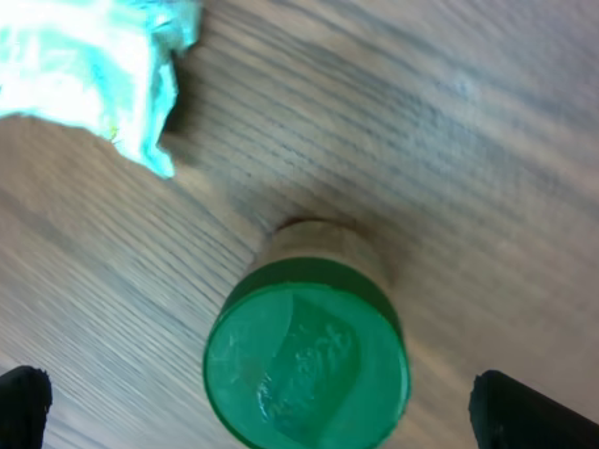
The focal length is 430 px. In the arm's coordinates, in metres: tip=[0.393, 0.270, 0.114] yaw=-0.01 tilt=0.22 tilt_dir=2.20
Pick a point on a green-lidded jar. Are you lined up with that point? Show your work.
Green-lidded jar: pixel (308, 378)
Spot straight below the gripper: (283, 321)
Gap right in the picture ≈ 0.008 m
Gap up in the picture ≈ -0.018 m
Picture right, in the arm's axes = (cos(yaw), sin(yaw)) = (cos(-0.01), sin(-0.01)) = (1.000, -0.010)
Picture up, in the arm's axes = (-sin(yaw), cos(yaw)) = (0.010, 1.000)
Move = gap right * picture right + gap up * picture up = 0.008 * (1.000, -0.010) + (-0.018) * (0.010, 1.000) = (0.008, -0.018) m
New position = tip + move = (0.393, 0.270) + (0.008, -0.018) = (0.401, 0.252) m
Length of the move = sqrt(0.008^2 + (-0.018)^2) = 0.01970 m
Lined up (within 0.02 m)? 0.01970 < 0.02, so yes
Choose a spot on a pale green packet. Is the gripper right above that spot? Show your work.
Pale green packet: pixel (68, 58)
Spot straight below the gripper: (283, 321)
Gap right in the picture ≈ -0.095 m
Gap up in the picture ≈ 0.084 m
Picture right, in the arm's axes = (cos(yaw), sin(yaw)) = (cos(-0.01), sin(-0.01)) = (1.000, -0.010)
Picture up, in the arm's axes = (-sin(yaw), cos(yaw)) = (0.010, 1.000)
Move = gap right * picture right + gap up * picture up = -0.095 * (1.000, -0.010) + 0.084 * (0.010, 1.000) = (-0.094, 0.085) m
New position = tip + move = (0.393, 0.270) + (-0.094, 0.085) = (0.299, 0.355) m
Length of the move = sqrt((-0.094)^2 + 0.085^2) = 0.127 m
Lined up (within 0.02 m)? 0.127 >= 0.02, so no
